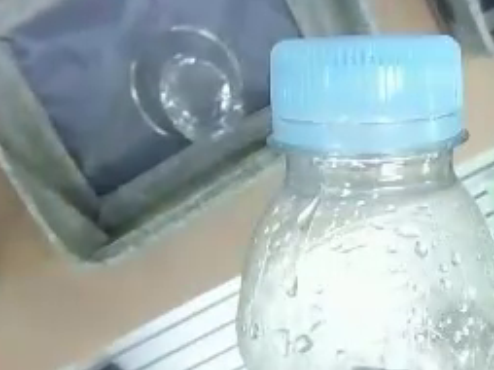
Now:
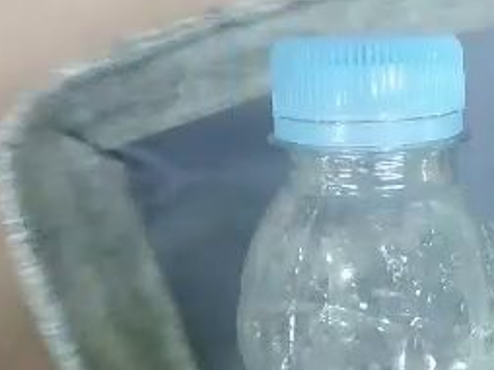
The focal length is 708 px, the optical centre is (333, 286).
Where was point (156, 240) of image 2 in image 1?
[32, 79]
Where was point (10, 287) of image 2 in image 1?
out of view
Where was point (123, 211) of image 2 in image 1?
[12, 66]
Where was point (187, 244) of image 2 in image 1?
[48, 78]
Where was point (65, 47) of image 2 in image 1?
out of view
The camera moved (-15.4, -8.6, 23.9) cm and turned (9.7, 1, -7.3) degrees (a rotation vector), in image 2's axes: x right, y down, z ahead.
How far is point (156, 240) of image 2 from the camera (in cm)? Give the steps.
Same point in image 1: (32, 79)
Lens distortion: too large to triangulate
Depth by eye: about 28.4 cm
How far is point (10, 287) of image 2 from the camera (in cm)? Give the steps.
Same point in image 1: out of view, so can't triangulate
Depth by eye: about 27.9 cm
